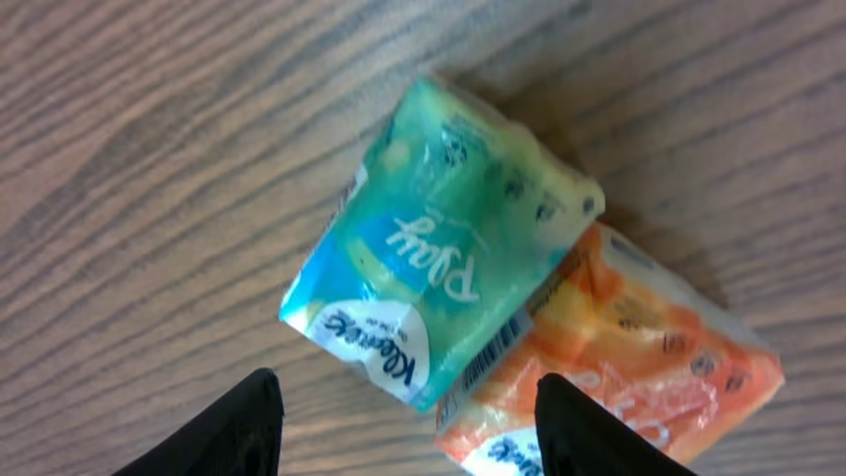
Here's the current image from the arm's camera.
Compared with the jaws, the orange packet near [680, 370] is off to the right.
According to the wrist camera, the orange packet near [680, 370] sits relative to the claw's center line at 7 mm up.
